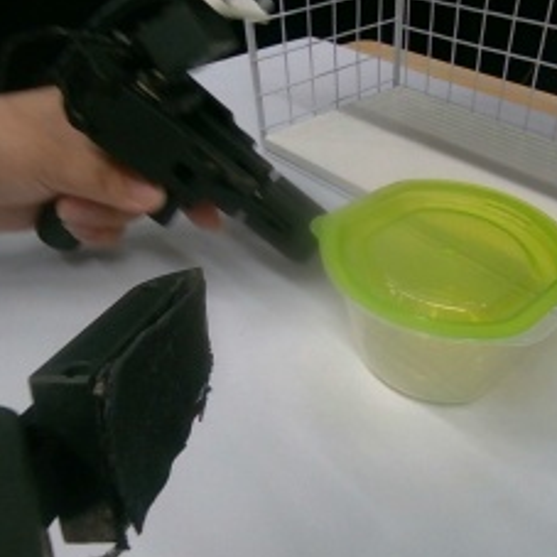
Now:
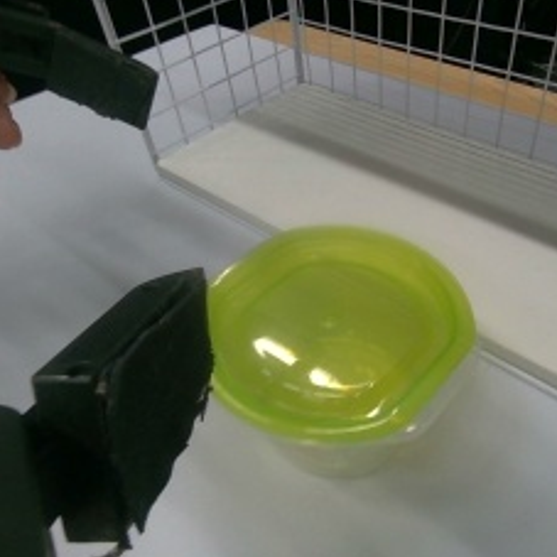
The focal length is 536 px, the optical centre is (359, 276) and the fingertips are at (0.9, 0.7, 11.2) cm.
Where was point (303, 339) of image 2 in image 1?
[418, 265]
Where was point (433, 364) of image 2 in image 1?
[544, 291]
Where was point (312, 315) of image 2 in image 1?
[427, 248]
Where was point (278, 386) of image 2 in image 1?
[399, 294]
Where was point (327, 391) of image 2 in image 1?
[441, 303]
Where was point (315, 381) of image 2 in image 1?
[430, 295]
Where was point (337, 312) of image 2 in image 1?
[450, 249]
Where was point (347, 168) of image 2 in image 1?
[442, 156]
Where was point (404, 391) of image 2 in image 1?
[517, 310]
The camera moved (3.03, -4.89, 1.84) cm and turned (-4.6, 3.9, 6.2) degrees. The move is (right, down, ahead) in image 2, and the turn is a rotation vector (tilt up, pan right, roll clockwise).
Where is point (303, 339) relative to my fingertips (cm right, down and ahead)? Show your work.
Same point in image 1: (418, 265)
Lens distortion: small
Corrected for the turn = (418, 265) rotated by (4.6, -3.9, -6.2) degrees = (378, 218)
Parallax in y = 218 - 339 = -121 px
Pixels from centre = 218 - 276 = -58 px
Depth = (focal length · move down - pixels from centre · move ahead) / parallax = (536 · (-4.89) - (-58) · 1.84) / (-121) = (-2621.04 - (-106.72)) / (-121) = -2514.32 / (-121) = 20.8 cm
Right of the camera = (x - centre x) · depth / focal length = (303 - 359) · 20.8 / 536 = -2.2 cm
Down from the camera = (y - centre y) · depth / focal length = (339 - 276) · 20.8 / 536 = 2.4 cm
Offset = (right, down, depth) - fingertips = (-2.2, 2.4, 20.8) - (0.9, 0.7, 11.2) = (-3.1, 1.7, 9.6) cm
Between the fingers? no
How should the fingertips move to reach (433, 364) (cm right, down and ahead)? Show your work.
Same point in image 1: (544, 291)
Lens distortion: small
Corrected for the turn = (544, 291) rotated by (4.6, -3.9, -6.2) degrees = (503, 230)
Parallax in y = 230 - 364 = -134 px
Pixels from centre = 230 - 276 = -46 px
Depth = (focal length · move down - pixels from centre · move ahead) / parallax = (536 · (-4.89) - (-46) · 1.84) / (-134) = (-2621.04 - (-84.64)) / (-134) = -2536.4 / (-134) = 18.9 cm
Right of the camera = (x - centre x) · depth / focal length = (433 - 359) · 18.9 / 536 = 2.6 cm
Down from the camera = (y - centre y) · depth / focal length = (364 - 276) · 18.9 / 536 = 3.1 cm
Offset = (right, down, depth) - fingertips = (2.6, 3.1, 18.9) - (0.9, 0.7, 11.2) = (1.7, 2.4, 7.7) cm
Between the fingers? no
